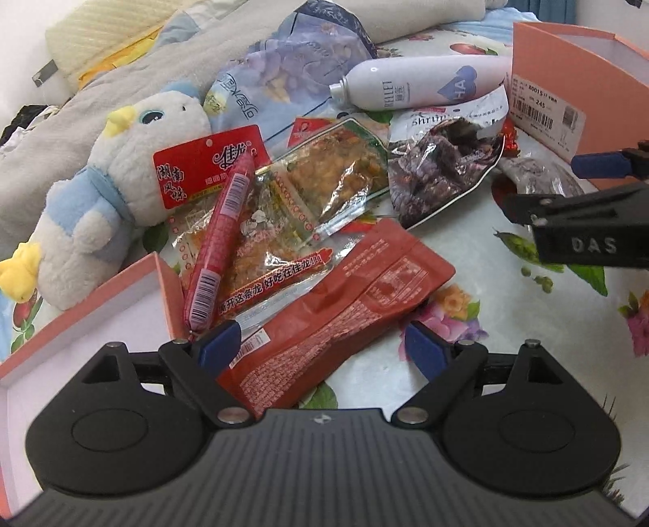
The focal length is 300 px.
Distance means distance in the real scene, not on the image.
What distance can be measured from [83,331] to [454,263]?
297 millimetres

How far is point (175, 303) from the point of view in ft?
0.572

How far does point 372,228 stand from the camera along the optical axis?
7.58 inches

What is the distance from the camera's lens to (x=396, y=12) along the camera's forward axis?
1.332 feet

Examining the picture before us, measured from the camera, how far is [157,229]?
0.253 meters

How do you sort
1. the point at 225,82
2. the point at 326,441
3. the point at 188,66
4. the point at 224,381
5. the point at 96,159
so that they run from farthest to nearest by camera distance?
the point at 188,66
the point at 225,82
the point at 96,159
the point at 224,381
the point at 326,441

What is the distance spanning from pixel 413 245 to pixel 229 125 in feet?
0.650

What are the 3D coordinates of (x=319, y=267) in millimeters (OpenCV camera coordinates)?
(-3, 9, 196)

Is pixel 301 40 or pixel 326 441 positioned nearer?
pixel 326 441

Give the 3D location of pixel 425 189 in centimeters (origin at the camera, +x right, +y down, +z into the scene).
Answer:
(6.7, -4.3, 19.0)

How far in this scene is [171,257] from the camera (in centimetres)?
23.2

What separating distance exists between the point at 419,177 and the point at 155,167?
190 mm

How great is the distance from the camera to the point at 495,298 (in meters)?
0.162

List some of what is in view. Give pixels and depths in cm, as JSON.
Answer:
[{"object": "plush toy", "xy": [122, 174], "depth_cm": 19.1}, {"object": "low pink box", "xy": [102, 308], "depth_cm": 19.4}, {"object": "pink sausage stick", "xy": [221, 243], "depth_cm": 19.3}, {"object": "flat red packet", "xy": [345, 300], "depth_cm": 16.6}, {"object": "blue bag", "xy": [292, 69], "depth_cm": 27.8}, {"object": "white bottle", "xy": [414, 85], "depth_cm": 26.0}]

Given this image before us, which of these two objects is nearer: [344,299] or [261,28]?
[344,299]

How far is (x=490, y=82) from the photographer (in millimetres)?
249

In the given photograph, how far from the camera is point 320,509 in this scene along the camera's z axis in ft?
0.116

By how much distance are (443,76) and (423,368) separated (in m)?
0.278
